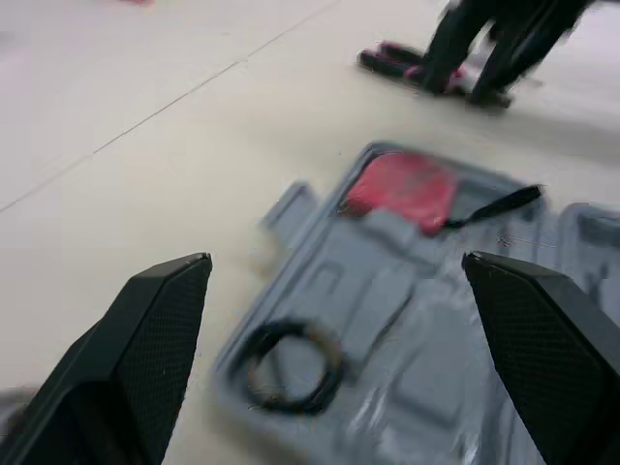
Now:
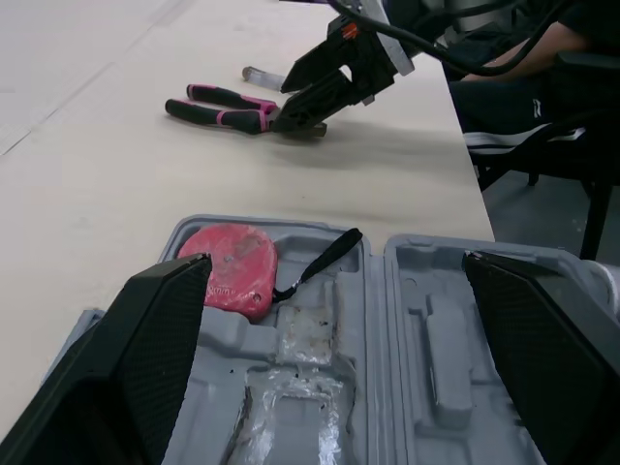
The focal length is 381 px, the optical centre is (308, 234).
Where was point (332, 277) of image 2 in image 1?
[502, 223]
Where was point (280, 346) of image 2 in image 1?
[444, 261]
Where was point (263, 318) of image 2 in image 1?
[434, 235]
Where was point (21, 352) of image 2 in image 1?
[231, 209]
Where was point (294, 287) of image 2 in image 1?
[464, 221]
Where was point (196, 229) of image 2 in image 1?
[382, 152]
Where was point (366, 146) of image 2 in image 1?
[555, 124]
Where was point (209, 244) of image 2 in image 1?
[394, 167]
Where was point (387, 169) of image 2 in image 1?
[575, 148]
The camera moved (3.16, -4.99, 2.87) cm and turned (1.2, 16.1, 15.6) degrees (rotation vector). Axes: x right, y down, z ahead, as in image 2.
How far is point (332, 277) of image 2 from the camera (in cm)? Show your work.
Match in image 1: (502, 223)
Lens distortion: small
With the camera's turn undone = (502, 223) rotated by (-1.2, -16.1, -15.6) degrees = (374, 198)
Disparity in y = 198 − 277 = -79 px
Pixels from centre = 198 − 234 = -36 px
Depth = (focal length × move down − pixels from centre × move ahead) / disparity = (381 × (-4.99) − (-36) × 2.87) / (-79) = (-1901.19 − (-103.32)) / (-79) = -1797.87 / (-79) = 22.8 cm
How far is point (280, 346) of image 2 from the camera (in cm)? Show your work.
Match in image 1: (444, 261)
Lens distortion: small
With the camera's turn undone = (444, 261) rotated by (-1.2, -16.1, -15.6) degrees = (336, 246)
Disparity in y = 246 − 346 = -100 px
Pixels from centre = 246 − 234 = 12 px
Depth = (focal length × move down − pixels from centre × move ahead) / disparity = (381 × (-4.99) − 12 × 2.87) / (-100) = (-1901.19 − 34.44) / (-100) = -1935.63 / (-100) = 19.4 cm
